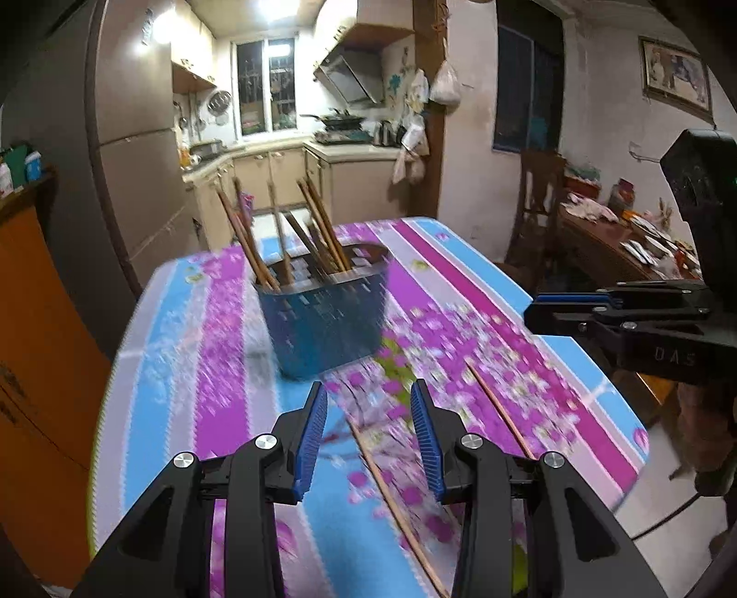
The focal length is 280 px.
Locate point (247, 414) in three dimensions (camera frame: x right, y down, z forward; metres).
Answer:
(-0.146, 0.122, 0.306)

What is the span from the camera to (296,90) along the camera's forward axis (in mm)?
2585

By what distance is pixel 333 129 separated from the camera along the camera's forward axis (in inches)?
75.52

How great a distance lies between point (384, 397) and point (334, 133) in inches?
84.79

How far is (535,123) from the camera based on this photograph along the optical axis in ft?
4.712

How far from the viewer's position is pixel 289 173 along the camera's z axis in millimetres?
2723

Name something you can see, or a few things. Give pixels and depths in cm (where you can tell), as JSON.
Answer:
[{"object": "tablecloth", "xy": [152, 350], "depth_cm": 37.3}, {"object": "blue holder", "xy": [325, 318], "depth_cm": 29.6}, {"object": "range hood", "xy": [350, 76], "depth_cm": 172.4}, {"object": "window", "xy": [266, 85]}]

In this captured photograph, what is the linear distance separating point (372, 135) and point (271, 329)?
7.089ft

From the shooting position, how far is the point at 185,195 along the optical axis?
994 millimetres

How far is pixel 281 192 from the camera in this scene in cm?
285.9

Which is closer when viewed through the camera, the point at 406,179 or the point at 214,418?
the point at 214,418

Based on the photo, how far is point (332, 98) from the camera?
2550 millimetres

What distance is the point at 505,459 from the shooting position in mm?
68

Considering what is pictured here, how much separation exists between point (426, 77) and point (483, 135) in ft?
1.559

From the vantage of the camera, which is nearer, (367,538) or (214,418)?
(367,538)

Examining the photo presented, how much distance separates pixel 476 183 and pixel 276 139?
247.8cm

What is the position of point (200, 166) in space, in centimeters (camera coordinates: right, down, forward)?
(-142.6, -125.4, 187.6)
